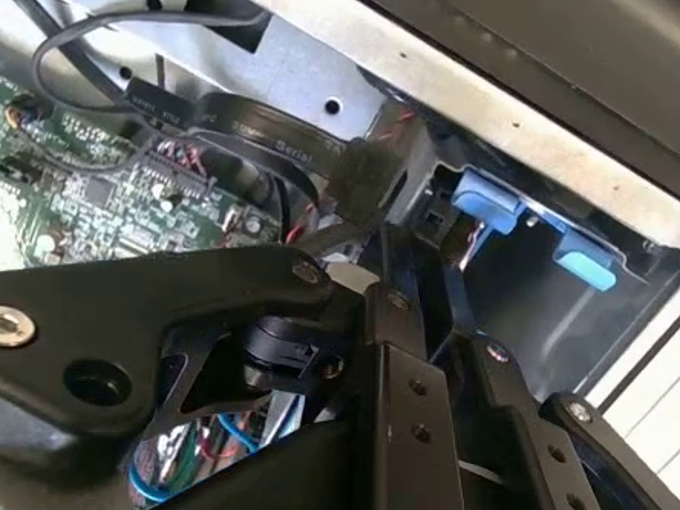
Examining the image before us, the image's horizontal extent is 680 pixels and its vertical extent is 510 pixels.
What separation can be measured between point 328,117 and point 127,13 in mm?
68

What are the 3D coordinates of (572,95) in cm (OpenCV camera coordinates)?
(4.9, -3.4, 12.8)

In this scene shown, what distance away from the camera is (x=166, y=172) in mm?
296

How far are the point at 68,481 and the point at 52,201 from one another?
0.881 feet

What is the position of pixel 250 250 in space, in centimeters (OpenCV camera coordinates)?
(-1.6, -0.1, 11.2)

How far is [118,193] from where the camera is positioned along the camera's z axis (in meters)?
0.30

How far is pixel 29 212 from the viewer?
31.1 cm

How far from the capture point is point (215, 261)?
104 mm

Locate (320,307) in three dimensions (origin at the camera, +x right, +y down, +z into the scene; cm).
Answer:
(-0.3, 1.0, 11.1)

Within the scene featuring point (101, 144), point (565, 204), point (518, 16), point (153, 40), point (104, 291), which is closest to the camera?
point (104, 291)

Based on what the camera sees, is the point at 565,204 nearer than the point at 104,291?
No

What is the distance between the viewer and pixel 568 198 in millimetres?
146

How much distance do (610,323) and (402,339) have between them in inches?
3.49

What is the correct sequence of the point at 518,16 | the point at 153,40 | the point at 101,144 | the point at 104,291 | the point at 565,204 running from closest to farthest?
the point at 104,291
the point at 518,16
the point at 565,204
the point at 153,40
the point at 101,144

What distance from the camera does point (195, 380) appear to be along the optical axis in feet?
0.34

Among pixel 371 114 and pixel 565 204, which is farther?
pixel 371 114

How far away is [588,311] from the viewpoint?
0.602 ft

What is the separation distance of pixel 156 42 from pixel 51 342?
15.0cm

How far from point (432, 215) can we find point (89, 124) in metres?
0.20

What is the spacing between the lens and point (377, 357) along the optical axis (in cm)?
9.6

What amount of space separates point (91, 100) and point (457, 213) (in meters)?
0.21

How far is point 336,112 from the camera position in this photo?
20.3 centimetres
